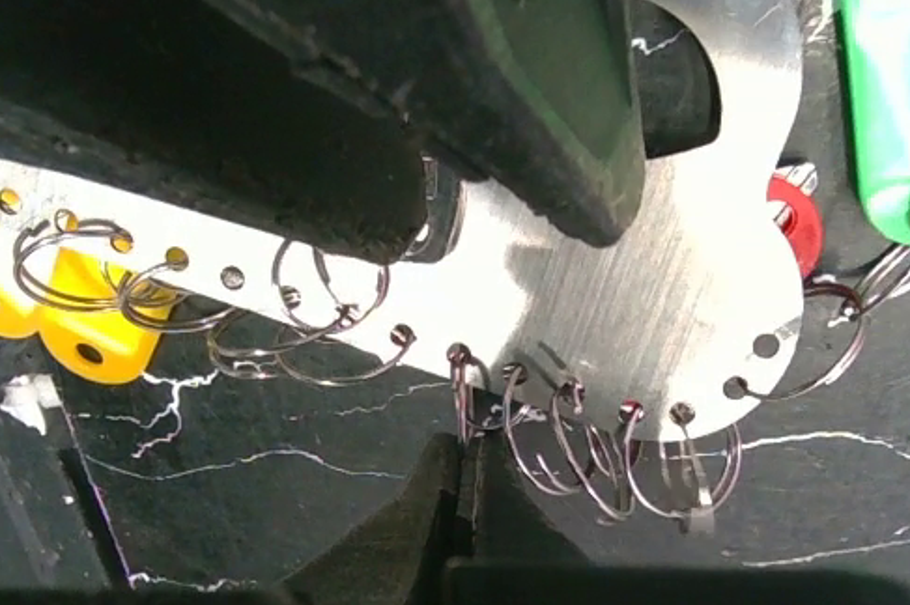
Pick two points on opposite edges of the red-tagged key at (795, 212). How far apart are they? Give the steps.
True size ≈ 1.7 cm
Opposite edges: (790, 166), (802, 275)
Size in pixels = √((802 - 790)² + (275 - 166)²) = 110 px
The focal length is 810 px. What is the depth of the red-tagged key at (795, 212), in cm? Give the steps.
Distance = focal length · true size / size in pixels = 810 · 1.7 / 110 = 12.5 cm
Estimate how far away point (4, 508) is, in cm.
19.7
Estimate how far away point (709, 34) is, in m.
0.115
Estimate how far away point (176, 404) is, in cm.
16.9
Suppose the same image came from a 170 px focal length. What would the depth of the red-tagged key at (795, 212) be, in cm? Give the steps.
Distance = focal length · true size / size in pixels = 170 · 1.7 / 110 = 2.6 cm
